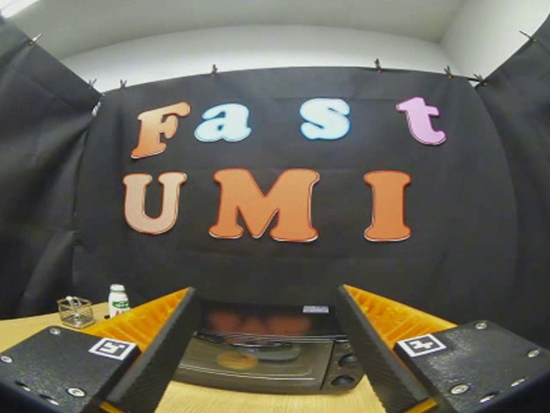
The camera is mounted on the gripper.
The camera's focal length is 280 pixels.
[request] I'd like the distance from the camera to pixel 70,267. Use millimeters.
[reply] 916 mm
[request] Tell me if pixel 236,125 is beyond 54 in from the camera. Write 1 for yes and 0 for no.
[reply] 0
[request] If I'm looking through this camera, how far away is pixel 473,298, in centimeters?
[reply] 73.3 cm
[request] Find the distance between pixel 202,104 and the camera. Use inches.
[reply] 40.7 in
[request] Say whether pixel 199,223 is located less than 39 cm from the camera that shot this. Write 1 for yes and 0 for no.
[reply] 0
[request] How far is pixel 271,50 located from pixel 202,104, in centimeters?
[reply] 133.2 cm
